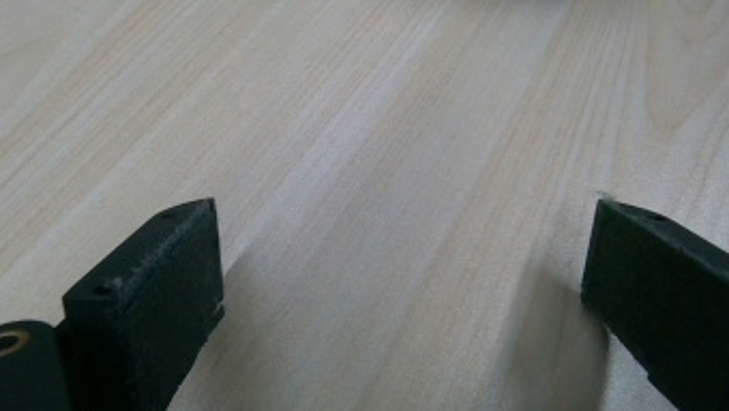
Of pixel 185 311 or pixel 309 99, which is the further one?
pixel 309 99

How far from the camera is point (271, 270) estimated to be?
10.6 centimetres

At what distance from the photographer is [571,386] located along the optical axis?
3.77 inches

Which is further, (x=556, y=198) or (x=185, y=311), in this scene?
(x=556, y=198)

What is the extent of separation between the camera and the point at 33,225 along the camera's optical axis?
0.364ft

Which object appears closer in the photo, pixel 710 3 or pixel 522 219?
pixel 522 219

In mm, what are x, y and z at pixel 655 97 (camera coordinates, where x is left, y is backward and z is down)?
(-82, -130, -31)

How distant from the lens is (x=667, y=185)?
0.12 meters

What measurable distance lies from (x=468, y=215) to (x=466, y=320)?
0.084 feet

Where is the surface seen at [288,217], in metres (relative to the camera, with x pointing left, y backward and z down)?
(0.018, -0.113, 0.003)

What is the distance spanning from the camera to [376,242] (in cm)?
11.0

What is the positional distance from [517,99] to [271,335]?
0.09 metres

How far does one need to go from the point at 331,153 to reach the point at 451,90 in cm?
3.9

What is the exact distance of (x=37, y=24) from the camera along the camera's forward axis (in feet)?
0.47

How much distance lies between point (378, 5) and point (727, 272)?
4.73 inches

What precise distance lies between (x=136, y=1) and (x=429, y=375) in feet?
0.47

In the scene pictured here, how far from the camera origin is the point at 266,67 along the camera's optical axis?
0.440 feet

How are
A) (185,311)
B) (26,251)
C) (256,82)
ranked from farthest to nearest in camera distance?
1. (256,82)
2. (26,251)
3. (185,311)

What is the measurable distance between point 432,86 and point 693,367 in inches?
3.57

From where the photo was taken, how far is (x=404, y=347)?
0.10 metres

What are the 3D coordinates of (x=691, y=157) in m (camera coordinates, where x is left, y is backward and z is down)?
(-0.086, -0.121, -0.013)

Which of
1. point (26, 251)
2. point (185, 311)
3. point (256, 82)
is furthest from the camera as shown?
point (256, 82)

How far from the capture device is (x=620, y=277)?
80 millimetres
